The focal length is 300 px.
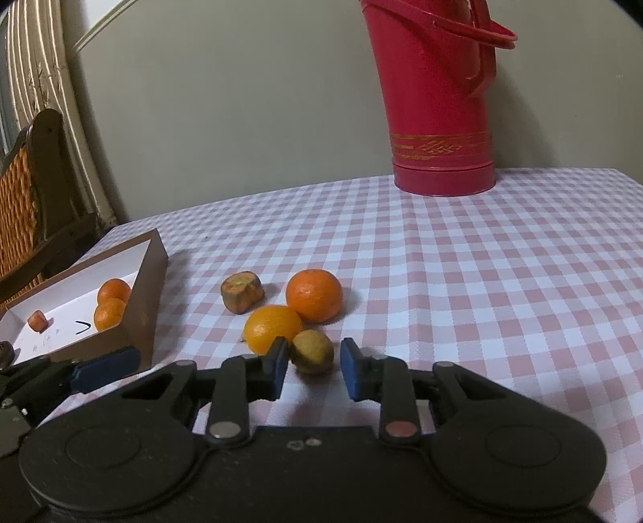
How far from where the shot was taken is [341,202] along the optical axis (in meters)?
0.393

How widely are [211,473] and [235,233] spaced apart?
360 millimetres

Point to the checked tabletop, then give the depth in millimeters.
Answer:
(482, 282), 198 millimeters

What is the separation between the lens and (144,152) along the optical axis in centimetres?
57.0

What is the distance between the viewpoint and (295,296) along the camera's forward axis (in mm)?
193

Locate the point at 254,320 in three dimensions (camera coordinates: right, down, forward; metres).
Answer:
(-0.036, 0.029, 0.177)

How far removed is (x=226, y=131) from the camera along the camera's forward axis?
1.673 ft

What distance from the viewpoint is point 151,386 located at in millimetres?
75

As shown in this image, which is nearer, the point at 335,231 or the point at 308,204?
the point at 335,231

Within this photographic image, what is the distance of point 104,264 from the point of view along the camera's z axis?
1.089 feet

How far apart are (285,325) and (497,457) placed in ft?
0.463

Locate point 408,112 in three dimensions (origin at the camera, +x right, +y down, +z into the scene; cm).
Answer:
(11.4, -19.5, 31.6)

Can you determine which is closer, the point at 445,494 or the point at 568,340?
the point at 445,494

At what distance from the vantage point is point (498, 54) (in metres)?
0.316

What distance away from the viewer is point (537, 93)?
32.5cm

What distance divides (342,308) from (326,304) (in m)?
0.025

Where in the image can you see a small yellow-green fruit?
[312, 352]

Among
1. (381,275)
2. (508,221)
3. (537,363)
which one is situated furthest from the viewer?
(508,221)

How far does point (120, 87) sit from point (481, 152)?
737 millimetres

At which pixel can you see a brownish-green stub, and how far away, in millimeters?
[242,292], 223 millimeters
